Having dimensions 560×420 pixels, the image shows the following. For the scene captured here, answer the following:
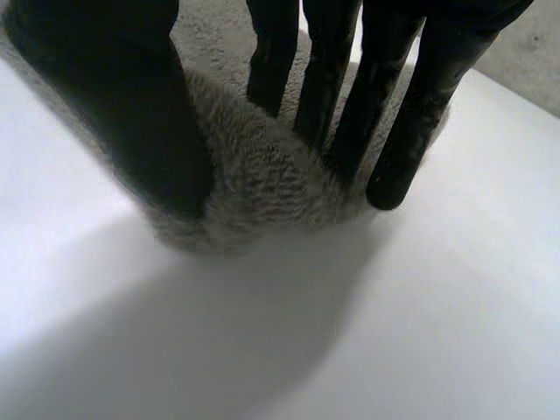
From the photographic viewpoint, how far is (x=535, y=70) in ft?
1.814

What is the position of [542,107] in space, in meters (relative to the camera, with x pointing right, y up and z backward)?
(0.438, 0.165, -0.563)

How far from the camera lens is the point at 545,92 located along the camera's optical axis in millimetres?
555

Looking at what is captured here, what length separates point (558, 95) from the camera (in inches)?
21.54

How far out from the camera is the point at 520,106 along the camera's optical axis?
0.528 metres

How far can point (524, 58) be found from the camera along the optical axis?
0.556 metres

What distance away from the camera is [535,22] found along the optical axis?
0.532m

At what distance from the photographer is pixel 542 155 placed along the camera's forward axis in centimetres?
43.6

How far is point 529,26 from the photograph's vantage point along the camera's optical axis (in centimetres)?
53.8

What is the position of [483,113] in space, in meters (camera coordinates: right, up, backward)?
(0.283, 0.129, -0.468)

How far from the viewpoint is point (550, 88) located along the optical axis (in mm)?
549

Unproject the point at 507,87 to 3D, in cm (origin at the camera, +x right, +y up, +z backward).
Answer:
(39.3, 20.5, -58.3)
